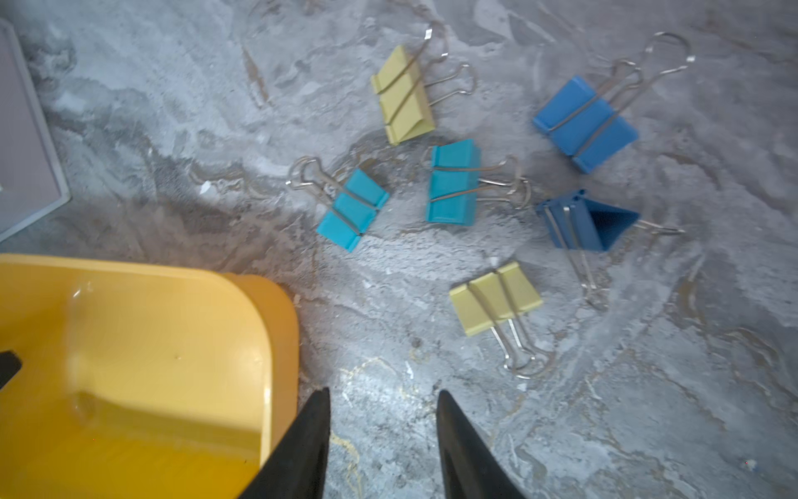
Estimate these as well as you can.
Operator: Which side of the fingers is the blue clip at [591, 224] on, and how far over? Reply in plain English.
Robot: About 11.0 cm to the right.
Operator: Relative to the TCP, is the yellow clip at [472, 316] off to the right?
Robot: Yes
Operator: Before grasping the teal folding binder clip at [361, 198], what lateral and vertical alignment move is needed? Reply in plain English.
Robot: Move 1.7 cm to the left and 2.7 cm up.
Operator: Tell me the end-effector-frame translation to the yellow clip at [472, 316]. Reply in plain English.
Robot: In the end effector's own frame, reaching the yellow clip at [472, 316] takes a move of 5.8 cm to the right, 3.4 cm down and 8.5 cm forward.
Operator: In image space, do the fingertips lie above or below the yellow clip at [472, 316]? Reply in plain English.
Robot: In the shot, the fingertips are below the yellow clip at [472, 316].
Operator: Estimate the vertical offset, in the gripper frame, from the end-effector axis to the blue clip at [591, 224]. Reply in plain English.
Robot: The up/down offset of the blue clip at [591, 224] from the tool axis, in the gripper's frame, is 3.1 cm up.
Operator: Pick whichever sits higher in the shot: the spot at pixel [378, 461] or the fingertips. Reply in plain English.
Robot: In the shot, the fingertips appear higher than the spot at pixel [378, 461].
